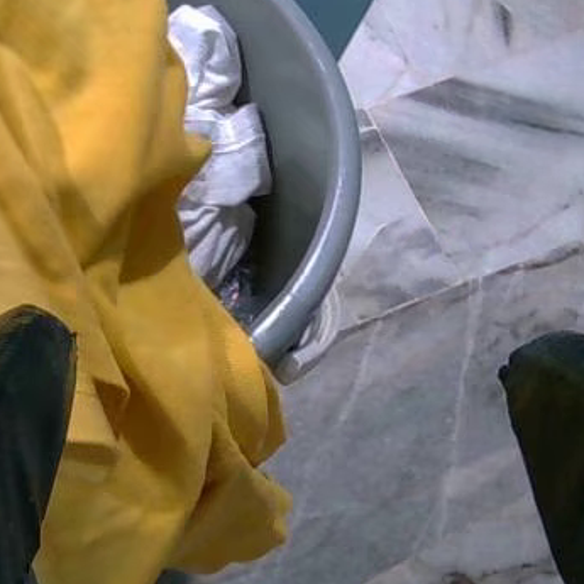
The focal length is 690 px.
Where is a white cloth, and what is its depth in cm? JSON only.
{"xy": [214, 212], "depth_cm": 36.4}
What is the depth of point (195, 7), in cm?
37.2
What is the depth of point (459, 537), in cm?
85.3
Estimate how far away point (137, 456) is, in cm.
20.2
